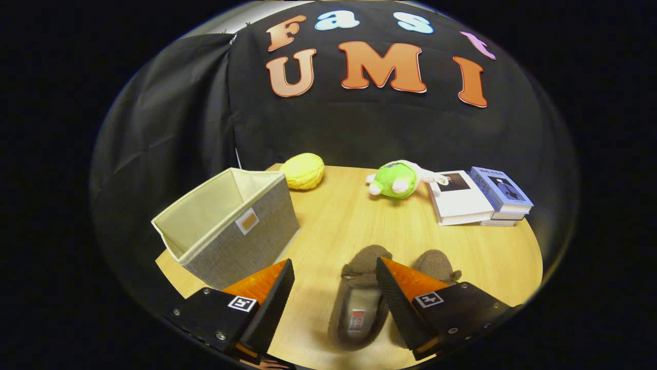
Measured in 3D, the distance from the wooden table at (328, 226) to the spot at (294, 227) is 87mm.
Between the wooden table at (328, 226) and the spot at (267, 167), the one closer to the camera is the wooden table at (328, 226).
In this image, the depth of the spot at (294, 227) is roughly 380mm.
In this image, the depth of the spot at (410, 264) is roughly 280mm.
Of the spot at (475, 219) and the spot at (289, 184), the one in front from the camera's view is the spot at (475, 219).
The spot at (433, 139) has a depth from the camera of 593mm.
